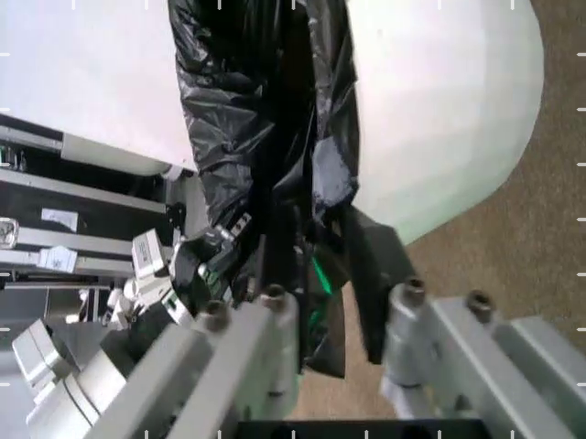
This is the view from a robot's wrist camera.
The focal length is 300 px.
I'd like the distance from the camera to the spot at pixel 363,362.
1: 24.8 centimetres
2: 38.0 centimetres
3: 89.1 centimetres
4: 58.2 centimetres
4
